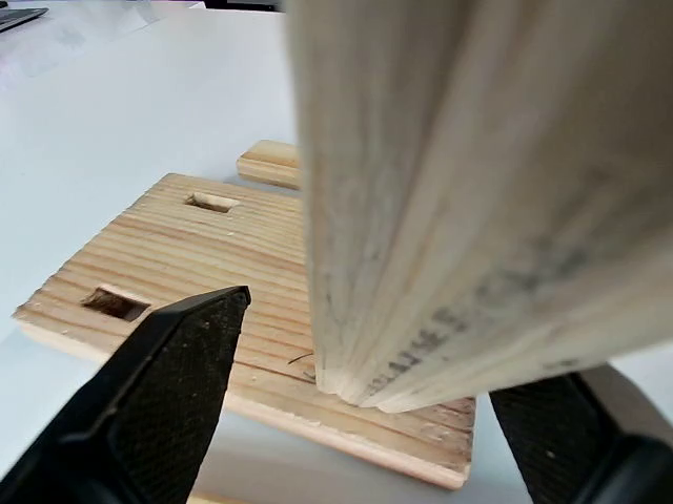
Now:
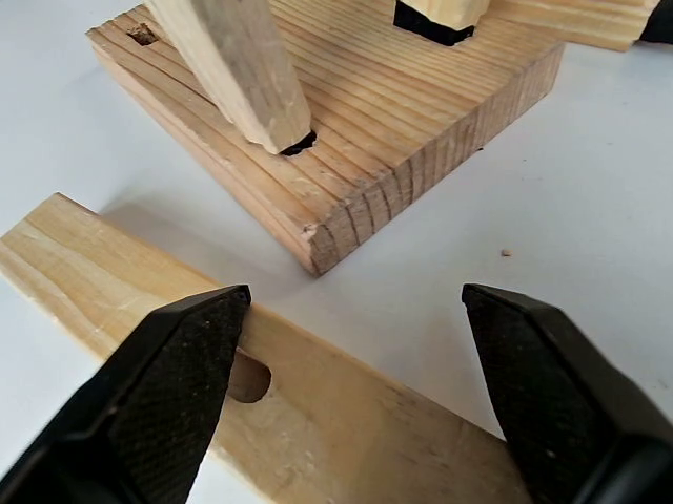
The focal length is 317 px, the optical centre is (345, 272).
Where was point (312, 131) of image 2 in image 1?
moved
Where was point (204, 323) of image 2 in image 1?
on the gripper
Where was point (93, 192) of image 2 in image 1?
[46, 379]
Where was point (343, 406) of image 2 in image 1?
out of view
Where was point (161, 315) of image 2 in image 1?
on the gripper
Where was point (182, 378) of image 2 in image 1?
on the gripper
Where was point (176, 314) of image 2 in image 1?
on the gripper
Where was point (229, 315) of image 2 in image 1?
on the gripper
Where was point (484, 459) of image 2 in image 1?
out of view
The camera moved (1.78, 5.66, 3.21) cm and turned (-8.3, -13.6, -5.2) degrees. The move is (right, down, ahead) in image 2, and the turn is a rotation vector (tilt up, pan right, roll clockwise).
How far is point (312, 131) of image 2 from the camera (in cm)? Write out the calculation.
Same point in image 1: it moved, so can't triangulate
Depth ≈ 12.6 cm
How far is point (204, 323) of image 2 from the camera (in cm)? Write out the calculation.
Same point in image 1: it moves with the camera, so can't triangulate
Depth ≈ 7.5 cm
